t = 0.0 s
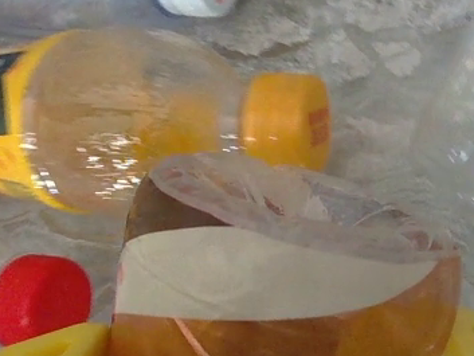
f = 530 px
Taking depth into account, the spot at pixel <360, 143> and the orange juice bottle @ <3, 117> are 11.3 cm apart.
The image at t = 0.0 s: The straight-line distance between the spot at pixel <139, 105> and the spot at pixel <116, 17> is 4.7 cm.
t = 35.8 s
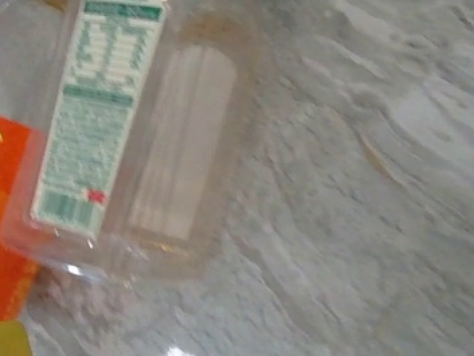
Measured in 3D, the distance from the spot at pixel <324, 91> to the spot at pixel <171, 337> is 11.0 cm.
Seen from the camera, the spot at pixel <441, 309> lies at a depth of 16.8 cm.
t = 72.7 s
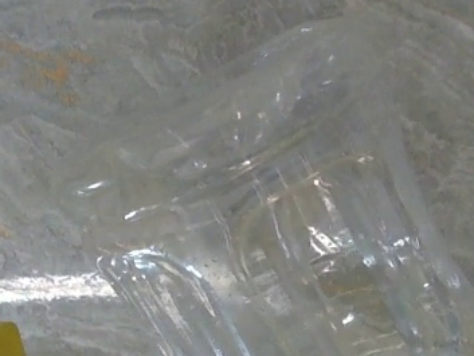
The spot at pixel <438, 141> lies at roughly 13.0 cm from the camera.
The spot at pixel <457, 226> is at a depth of 13.6 cm.
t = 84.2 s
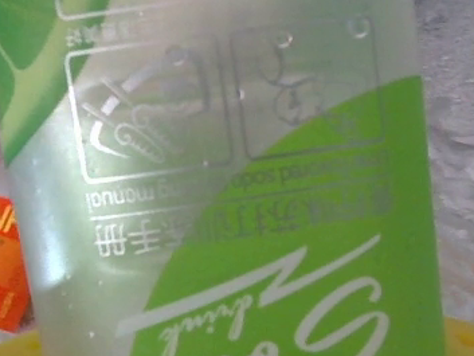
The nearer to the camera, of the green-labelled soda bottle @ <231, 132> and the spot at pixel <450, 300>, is the green-labelled soda bottle @ <231, 132>.
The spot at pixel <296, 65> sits 5.4 cm from the camera.
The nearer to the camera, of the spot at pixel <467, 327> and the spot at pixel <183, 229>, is the spot at pixel <183, 229>.
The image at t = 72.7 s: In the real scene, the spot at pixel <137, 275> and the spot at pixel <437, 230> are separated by 8.1 cm, point to point.
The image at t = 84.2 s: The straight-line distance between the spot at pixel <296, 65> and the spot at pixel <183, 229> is 2.1 cm.
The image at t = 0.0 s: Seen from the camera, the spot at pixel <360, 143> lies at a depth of 17.4 cm.
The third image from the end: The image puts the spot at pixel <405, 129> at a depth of 17.8 cm.
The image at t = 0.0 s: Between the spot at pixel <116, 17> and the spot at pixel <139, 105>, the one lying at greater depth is the spot at pixel <116, 17>.
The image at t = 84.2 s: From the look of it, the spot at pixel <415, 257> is 5.7 cm from the camera.
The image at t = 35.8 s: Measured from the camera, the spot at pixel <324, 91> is 19.1 cm away.
